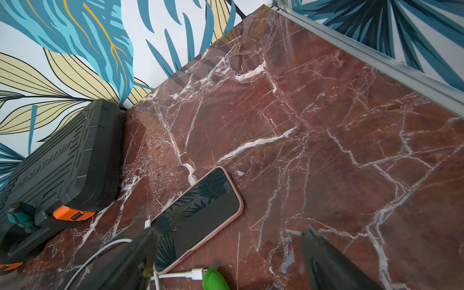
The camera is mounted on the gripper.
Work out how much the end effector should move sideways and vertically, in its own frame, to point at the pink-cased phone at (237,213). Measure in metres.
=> right: 0.011 metres, then down: 0.078 metres
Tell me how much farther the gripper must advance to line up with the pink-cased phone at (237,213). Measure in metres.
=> 0.084 metres
